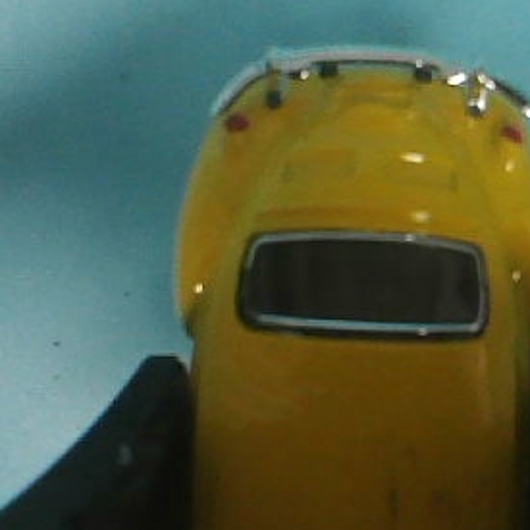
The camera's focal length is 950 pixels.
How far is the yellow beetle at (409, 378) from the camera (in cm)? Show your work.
Physical size ≈ 3.7 cm
Endpoints: (193, 378), (528, 379)
Size in the image = √((528 - 193)² + (379 - 378)²) = 335 px
Distance = focal length · physical size / size in the image = 950 · 3.7 / 335 = 10.5 cm
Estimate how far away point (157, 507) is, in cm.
9.7
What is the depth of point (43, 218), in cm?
15.8
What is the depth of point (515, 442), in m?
0.102
